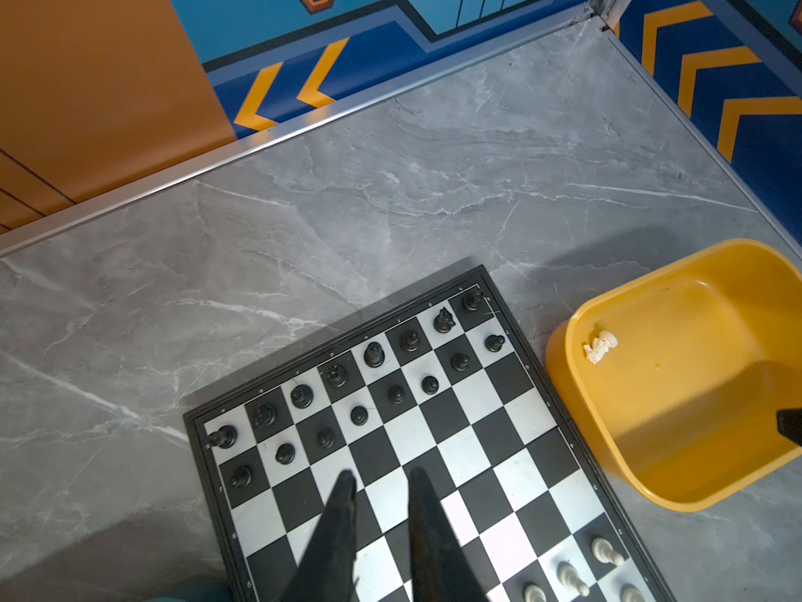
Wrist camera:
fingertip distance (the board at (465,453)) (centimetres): 23.3
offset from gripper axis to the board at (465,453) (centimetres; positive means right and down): 7.6, 16.4
